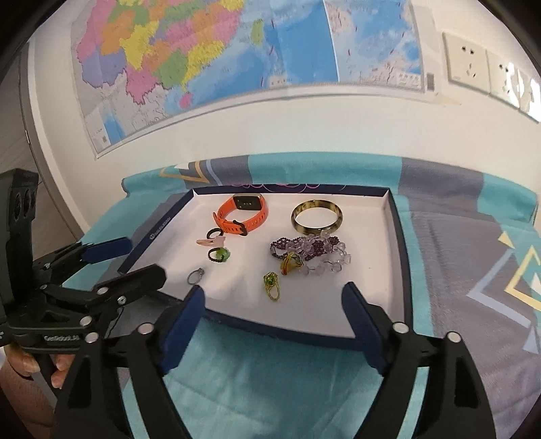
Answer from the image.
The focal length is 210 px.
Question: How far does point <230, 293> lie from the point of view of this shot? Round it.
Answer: 19cm

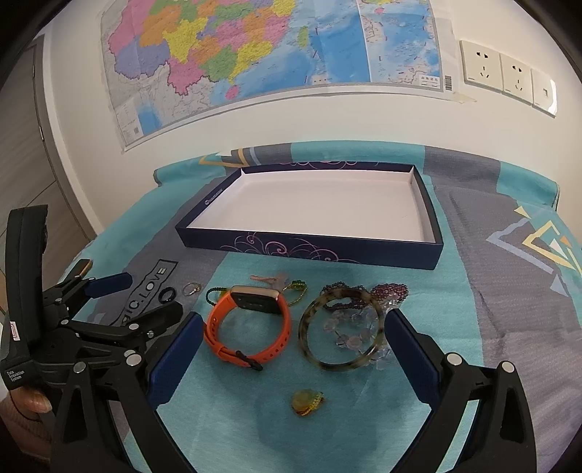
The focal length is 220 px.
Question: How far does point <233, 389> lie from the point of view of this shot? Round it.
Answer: 13cm

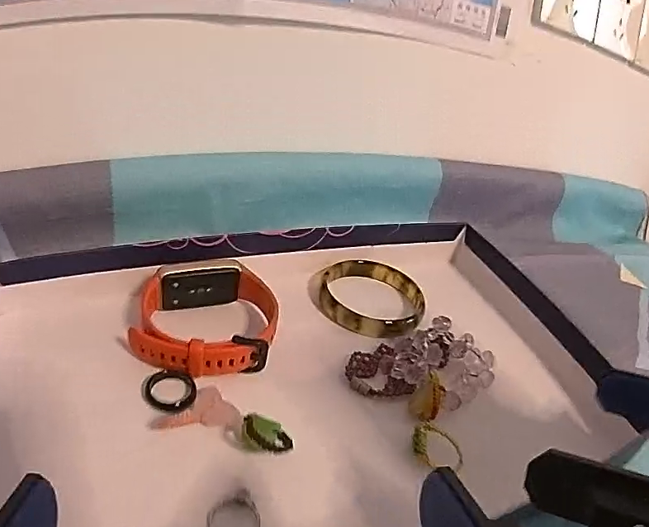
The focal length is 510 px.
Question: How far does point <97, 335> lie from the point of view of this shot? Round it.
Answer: 22cm

